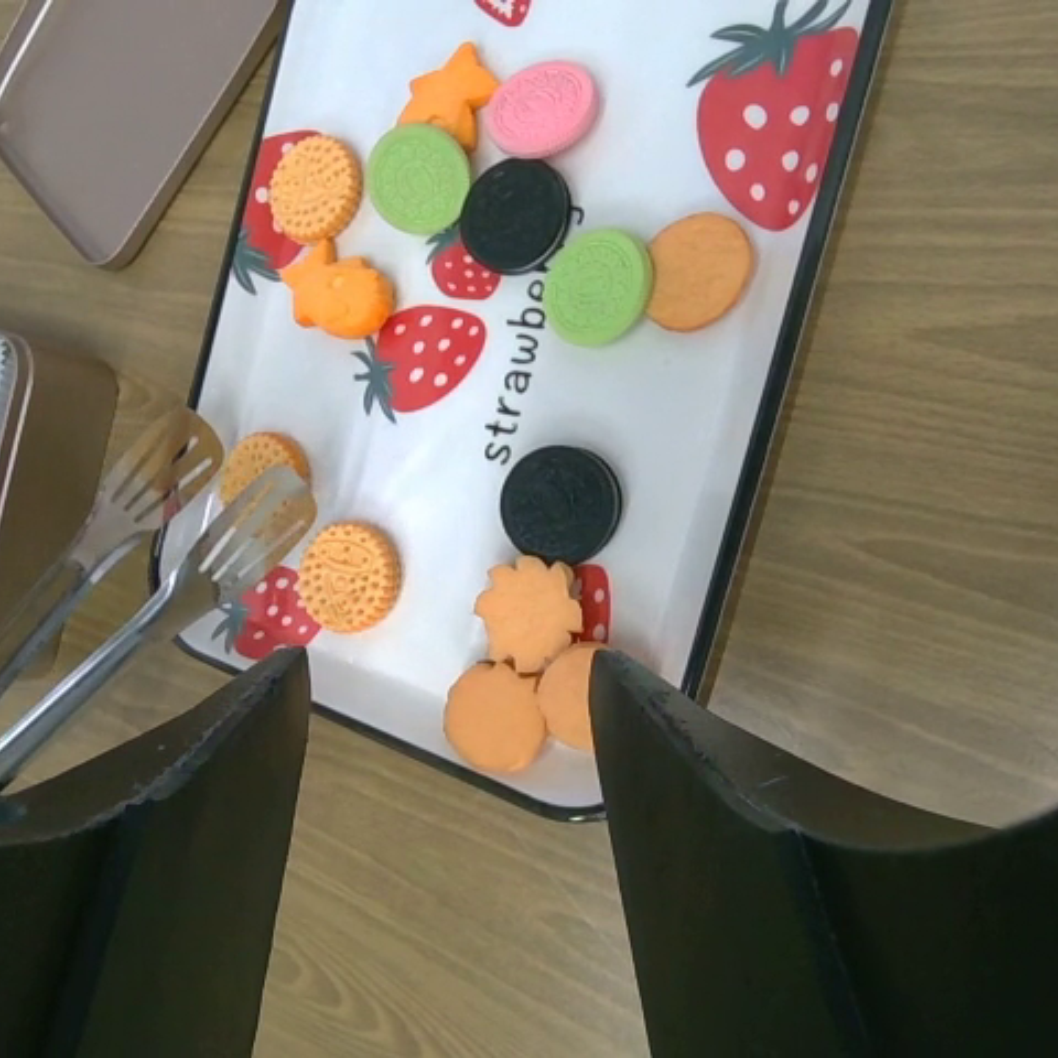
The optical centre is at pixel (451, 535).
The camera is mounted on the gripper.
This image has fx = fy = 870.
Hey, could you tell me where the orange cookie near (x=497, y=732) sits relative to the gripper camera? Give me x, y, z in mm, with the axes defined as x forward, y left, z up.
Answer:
(325, -17, -75)
